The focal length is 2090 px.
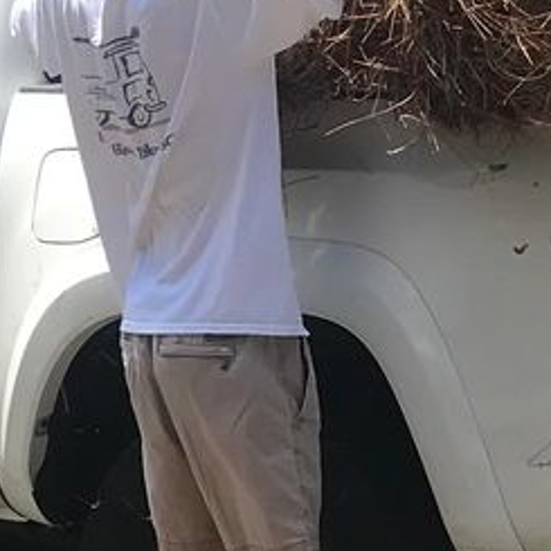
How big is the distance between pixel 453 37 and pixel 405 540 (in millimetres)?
941

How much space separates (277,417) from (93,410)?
32.5 inches

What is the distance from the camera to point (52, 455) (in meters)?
4.26

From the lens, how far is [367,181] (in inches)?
150

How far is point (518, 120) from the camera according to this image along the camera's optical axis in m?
3.59

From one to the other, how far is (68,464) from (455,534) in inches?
36.7

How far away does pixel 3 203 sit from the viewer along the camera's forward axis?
13.9ft

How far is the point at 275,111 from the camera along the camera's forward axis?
362 cm

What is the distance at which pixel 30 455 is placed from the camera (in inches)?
166

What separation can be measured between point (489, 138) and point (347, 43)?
31 cm

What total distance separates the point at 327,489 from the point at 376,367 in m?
0.26

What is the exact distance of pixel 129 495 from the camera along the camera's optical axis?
13.4 feet

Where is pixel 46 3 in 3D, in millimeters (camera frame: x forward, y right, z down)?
(3761, -413, -490)

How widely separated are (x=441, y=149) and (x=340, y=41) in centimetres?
26

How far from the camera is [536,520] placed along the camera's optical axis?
3.70 m

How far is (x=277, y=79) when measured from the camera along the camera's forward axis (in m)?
3.84

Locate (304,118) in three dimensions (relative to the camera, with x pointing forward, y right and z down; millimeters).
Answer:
(3868, 54, -290)

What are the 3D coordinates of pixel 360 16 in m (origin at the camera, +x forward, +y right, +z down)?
(3.71, 0.15, -0.46)
